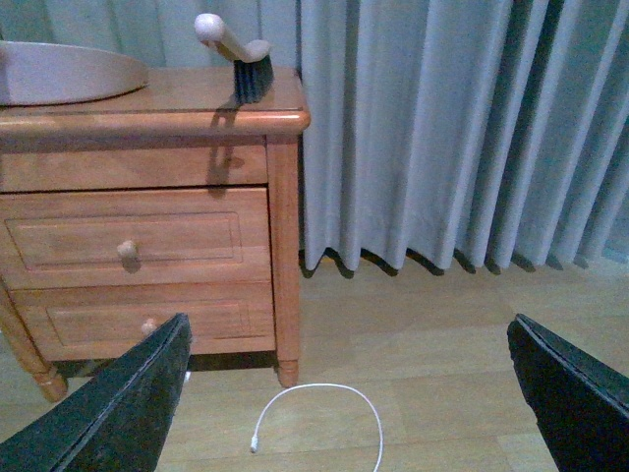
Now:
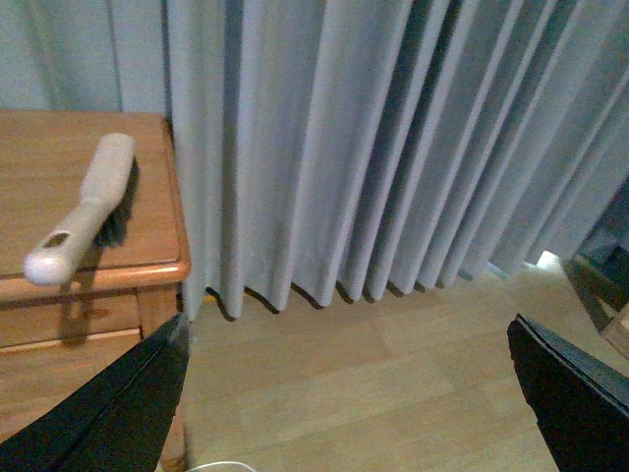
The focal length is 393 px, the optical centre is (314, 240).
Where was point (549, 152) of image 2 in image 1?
out of view
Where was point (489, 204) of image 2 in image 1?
out of view
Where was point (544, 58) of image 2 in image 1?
out of view
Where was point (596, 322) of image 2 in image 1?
out of view
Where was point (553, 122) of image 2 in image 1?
out of view
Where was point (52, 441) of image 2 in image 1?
on the gripper
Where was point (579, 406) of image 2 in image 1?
on the gripper
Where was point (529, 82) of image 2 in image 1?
out of view
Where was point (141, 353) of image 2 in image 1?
on the gripper
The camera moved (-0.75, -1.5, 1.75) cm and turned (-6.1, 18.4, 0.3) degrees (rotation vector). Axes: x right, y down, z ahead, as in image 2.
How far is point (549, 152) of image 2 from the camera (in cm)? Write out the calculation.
In image 1: out of view, so can't triangulate
Depth ≈ 105.1 cm
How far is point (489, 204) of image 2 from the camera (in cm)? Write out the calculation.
In image 1: out of view, so can't triangulate
Depth ≈ 110.4 cm
